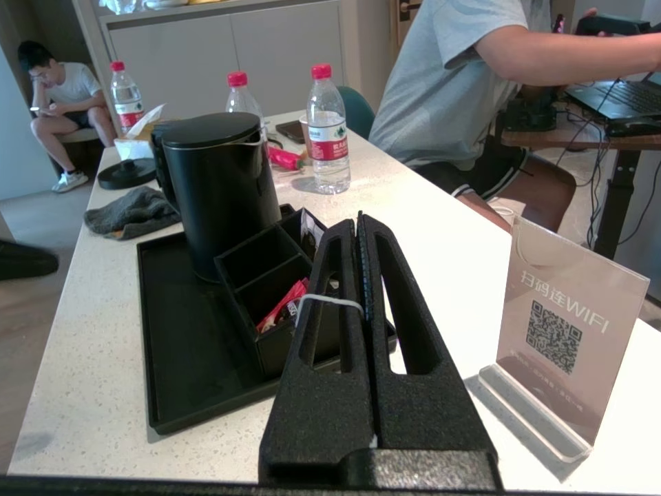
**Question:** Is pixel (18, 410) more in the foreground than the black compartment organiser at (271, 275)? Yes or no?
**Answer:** no

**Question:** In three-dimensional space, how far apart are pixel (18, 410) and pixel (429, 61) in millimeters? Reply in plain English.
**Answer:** About 1715 mm apart.

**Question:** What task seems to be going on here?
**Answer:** Possibly tidying or picking items on the table

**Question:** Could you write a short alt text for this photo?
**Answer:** A black gripper reaches over a pale speckled table holding a kettle on a tray, water bottles and a WiFi sign, with two people nearby.

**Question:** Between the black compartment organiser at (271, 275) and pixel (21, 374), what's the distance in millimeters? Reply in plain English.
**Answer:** About 1691 mm apart.

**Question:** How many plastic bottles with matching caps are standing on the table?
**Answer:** There are three bottles, each with a red cap.

